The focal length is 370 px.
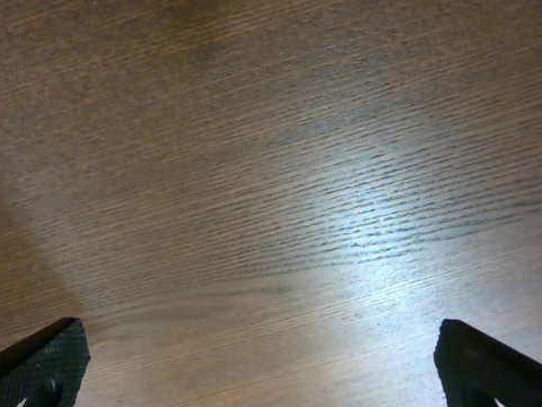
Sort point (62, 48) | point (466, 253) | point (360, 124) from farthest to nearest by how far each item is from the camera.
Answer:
point (466, 253), point (360, 124), point (62, 48)

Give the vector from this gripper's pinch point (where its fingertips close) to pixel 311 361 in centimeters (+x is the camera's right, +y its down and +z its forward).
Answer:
(2.9, 6.7, 14.2)

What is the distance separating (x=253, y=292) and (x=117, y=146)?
103mm

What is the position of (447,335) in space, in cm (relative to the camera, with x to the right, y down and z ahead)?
(4.3, 3.2, 9.1)

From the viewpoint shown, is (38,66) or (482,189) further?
(482,189)

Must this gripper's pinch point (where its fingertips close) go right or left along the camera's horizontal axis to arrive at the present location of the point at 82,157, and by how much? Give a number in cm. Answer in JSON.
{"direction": "left", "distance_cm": 7.4}

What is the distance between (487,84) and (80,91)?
6.56 inches

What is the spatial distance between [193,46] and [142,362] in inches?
7.09

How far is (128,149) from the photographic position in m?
0.15

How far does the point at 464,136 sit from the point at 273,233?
0.325 ft

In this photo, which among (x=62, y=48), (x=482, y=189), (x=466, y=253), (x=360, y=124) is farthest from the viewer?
(x=466, y=253)

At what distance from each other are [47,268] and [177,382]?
0.11 metres

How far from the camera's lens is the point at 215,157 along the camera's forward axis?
0.517 ft

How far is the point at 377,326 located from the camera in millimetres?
228

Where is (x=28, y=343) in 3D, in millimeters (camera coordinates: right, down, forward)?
(-51, 29, 74)

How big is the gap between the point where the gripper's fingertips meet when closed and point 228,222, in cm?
8.6

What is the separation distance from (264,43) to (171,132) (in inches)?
2.01

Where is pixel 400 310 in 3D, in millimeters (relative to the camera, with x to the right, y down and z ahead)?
(78, 64, 224)

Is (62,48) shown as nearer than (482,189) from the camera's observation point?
Yes

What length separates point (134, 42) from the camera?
0.13 m

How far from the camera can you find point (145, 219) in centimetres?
16.8

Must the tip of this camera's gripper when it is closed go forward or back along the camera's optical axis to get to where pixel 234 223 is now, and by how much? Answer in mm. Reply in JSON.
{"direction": "forward", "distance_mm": 81}

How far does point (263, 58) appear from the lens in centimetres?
14.0

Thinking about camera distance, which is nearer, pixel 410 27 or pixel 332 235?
pixel 410 27

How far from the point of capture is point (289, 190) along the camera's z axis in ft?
0.56

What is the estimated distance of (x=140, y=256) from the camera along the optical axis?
178 mm

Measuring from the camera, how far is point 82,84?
13.5 cm
